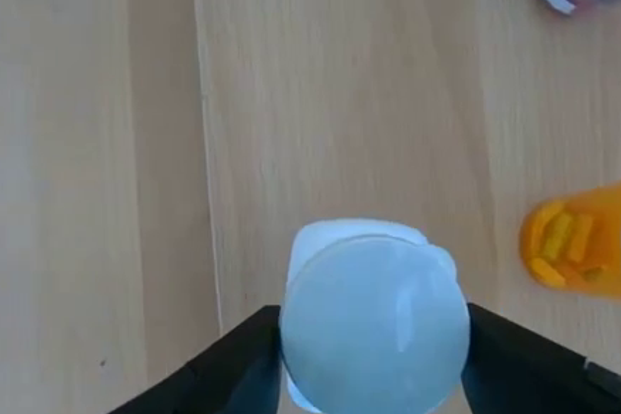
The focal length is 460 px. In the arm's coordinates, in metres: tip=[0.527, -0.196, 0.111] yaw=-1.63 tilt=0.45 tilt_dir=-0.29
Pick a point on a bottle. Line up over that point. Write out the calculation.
Bottle: pixel (375, 328)
Spot straight below the gripper: (368, 328)
Offset right in the picture ≈ -0.003 m
Offset up in the picture ≈ 0.002 m
Picture right, in the arm's axes = (cos(yaw), sin(yaw)) = (cos(-1.63), sin(-1.63)) = (-0.059, -0.998)
Picture up, in the arm's axes = (-sin(yaw), cos(yaw)) = (0.998, -0.059)
Move = offset right × picture right + offset up × picture up = -0.003 × (-0.059, -0.998) + 0.002 × (0.998, -0.059) = (0.002, 0.003) m
Target = tip + move = (0.527, -0.196) + (0.002, 0.003) = (0.529, -0.193) m
Length of the move = √(0.002² + 0.003²) = 0.004 m
Lined up before moving (within 0.02 m)? 0.004 < 0.02, so yes
